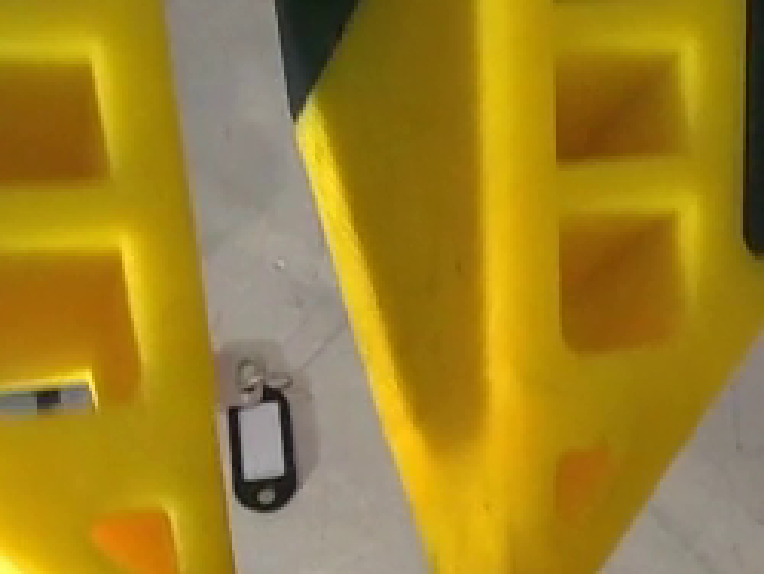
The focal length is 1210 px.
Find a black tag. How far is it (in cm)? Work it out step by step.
Pixel: (258, 425)
Edges: (256, 392), (268, 511)
Size in pixels = sqrt((268 - 256)**2 + (511 - 392)**2) = 120 px
Real size ~ 4.4 cm
Depth = focal length * real size / size in pixels = 1210 * 4.4 / 120 = 44.4 cm
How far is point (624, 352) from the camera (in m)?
0.090
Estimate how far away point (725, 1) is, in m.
0.087
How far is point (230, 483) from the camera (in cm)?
41.3
